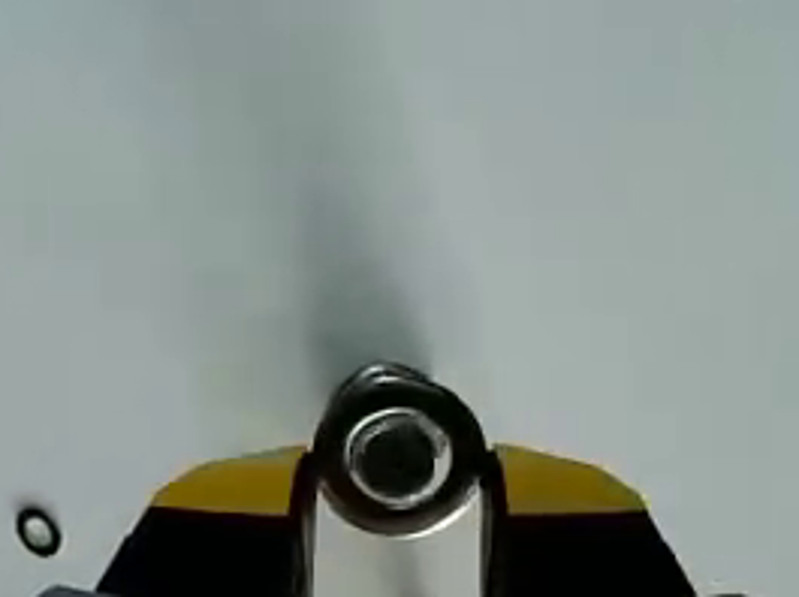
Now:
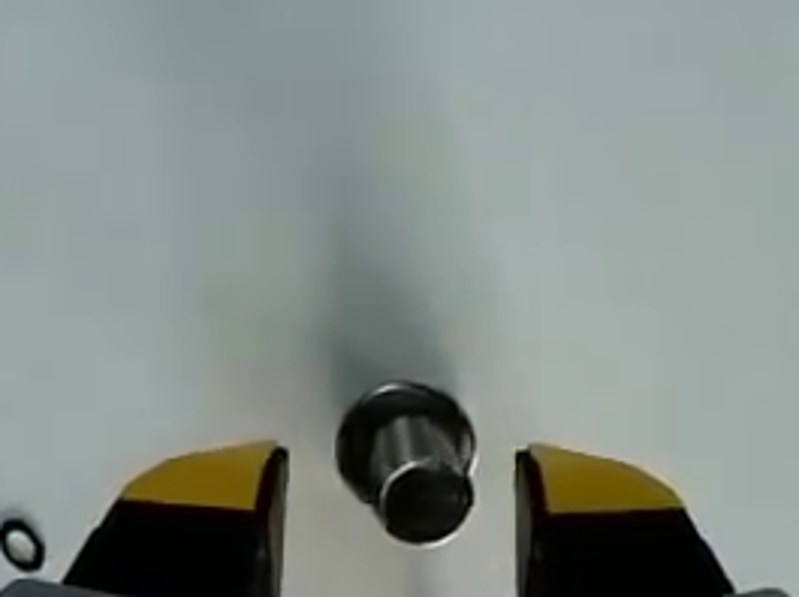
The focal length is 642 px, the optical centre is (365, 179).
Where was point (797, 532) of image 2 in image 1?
[763, 508]
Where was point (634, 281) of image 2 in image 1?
[595, 277]
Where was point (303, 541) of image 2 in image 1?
hidden
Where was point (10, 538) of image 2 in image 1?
[28, 525]
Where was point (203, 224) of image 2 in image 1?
[202, 235]
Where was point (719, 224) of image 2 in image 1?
[675, 223]
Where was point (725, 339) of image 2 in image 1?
[683, 328]
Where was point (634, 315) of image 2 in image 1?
[595, 307]
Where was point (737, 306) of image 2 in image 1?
[694, 297]
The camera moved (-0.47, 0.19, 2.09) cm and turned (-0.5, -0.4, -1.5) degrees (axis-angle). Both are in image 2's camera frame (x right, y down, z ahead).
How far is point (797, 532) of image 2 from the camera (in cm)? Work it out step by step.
In image 1: (763, 508)
Lens distortion: too large to triangulate
Depth by eye ≈ 16.0 cm
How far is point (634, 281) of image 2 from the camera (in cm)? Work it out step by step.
In image 1: (595, 277)
Lens distortion: too large to triangulate
Depth by eye ≈ 18.2 cm
